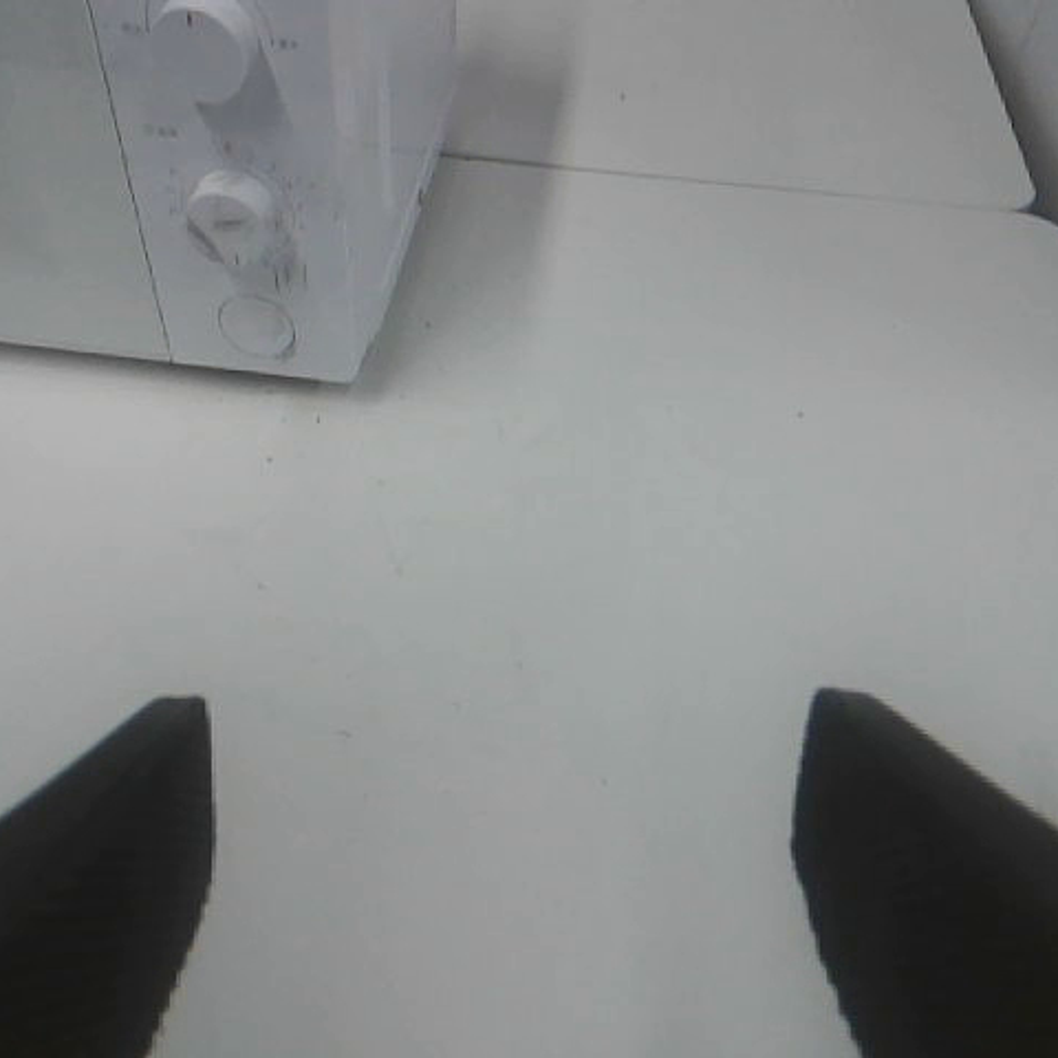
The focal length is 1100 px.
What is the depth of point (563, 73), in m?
0.80
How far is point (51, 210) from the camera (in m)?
0.49
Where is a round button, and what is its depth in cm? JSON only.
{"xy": [256, 325], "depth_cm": 52.0}
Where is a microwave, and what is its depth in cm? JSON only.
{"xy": [179, 181], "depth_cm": 46.9}
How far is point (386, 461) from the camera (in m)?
0.53
